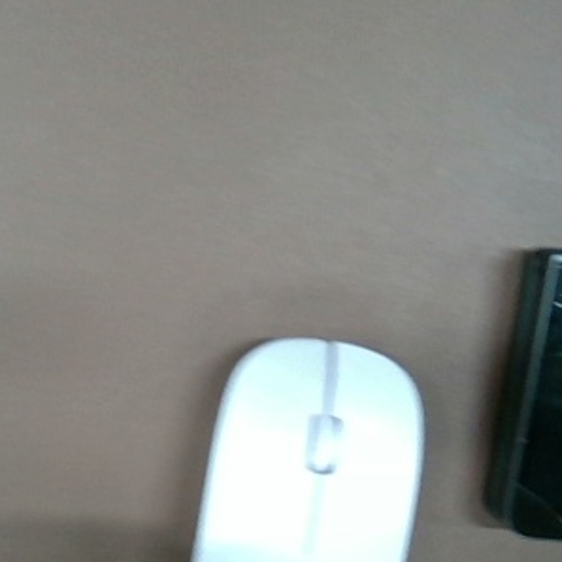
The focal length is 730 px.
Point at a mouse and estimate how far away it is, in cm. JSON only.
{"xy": [317, 442], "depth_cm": 19.0}
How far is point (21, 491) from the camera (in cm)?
21.4
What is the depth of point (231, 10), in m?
0.20
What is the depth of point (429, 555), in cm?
22.3
